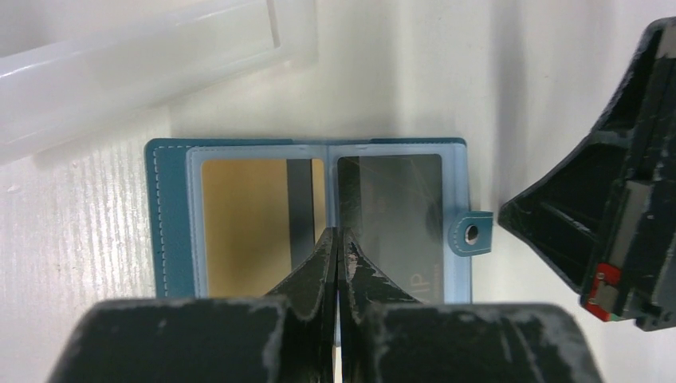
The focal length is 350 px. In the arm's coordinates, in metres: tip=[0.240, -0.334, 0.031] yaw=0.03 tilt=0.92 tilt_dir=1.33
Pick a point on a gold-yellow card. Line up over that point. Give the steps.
Gold-yellow card: at (248, 224)
Spot straight below the gripper: (324, 229)
Error right in the picture ≈ -0.037 m
Error up in the picture ≈ 0.005 m
Picture right, in the arm's axes = (cos(yaw), sin(yaw)) = (cos(0.03), sin(0.03)) = (1.000, 0.030)
Picture up, in the arm's axes = (-sin(yaw), cos(yaw)) = (-0.030, 1.000)
Move = error right * picture right + error up * picture up = -0.037 * (1.000, 0.030) + 0.005 * (-0.030, 1.000) = (-0.037, 0.004) m
New position = tip + move = (0.240, -0.334) + (-0.037, 0.004) = (0.203, -0.330) m
Distance to move = sqrt((-0.037)^2 + 0.004^2) = 0.037 m
Lined up to begin with (within 0.02 m)? 0.037 >= 0.02, so no
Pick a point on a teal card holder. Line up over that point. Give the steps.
Teal card holder: at (167, 224)
Spot straight below the gripper: (324, 229)
Error right in the picture ≈ -0.069 m
Error up in the picture ≈ 0.006 m
Picture right, in the arm's axes = (cos(yaw), sin(yaw)) = (cos(0.03), sin(0.03)) = (1.000, 0.030)
Picture up, in the arm's axes = (-sin(yaw), cos(yaw)) = (-0.030, 1.000)
Move = error right * picture right + error up * picture up = -0.069 * (1.000, 0.030) + 0.006 * (-0.030, 1.000) = (-0.069, 0.004) m
New position = tip + move = (0.240, -0.334) + (-0.069, 0.004) = (0.171, -0.330) m
Distance to move = sqrt((-0.069)^2 + 0.004^2) = 0.069 m
Lined up to begin with (within 0.02 m)? 0.069 >= 0.02, so no
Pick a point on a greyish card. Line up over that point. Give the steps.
Greyish card: at (399, 207)
Spot straight below the gripper: (324, 229)
Error right in the picture ≈ 0.037 m
Error up in the picture ≈ 0.010 m
Picture right, in the arm's axes = (cos(yaw), sin(yaw)) = (cos(0.03), sin(0.03)) = (1.000, 0.030)
Picture up, in the arm's axes = (-sin(yaw), cos(yaw)) = (-0.030, 1.000)
Move = error right * picture right + error up * picture up = 0.037 * (1.000, 0.030) + 0.010 * (-0.030, 1.000) = (0.037, 0.011) m
New position = tip + move = (0.240, -0.334) + (0.037, 0.011) = (0.277, -0.323) m
Distance to move = sqrt(0.037^2 + 0.011^2) = 0.039 m
Lined up to begin with (within 0.02 m)? 0.039 >= 0.02, so no
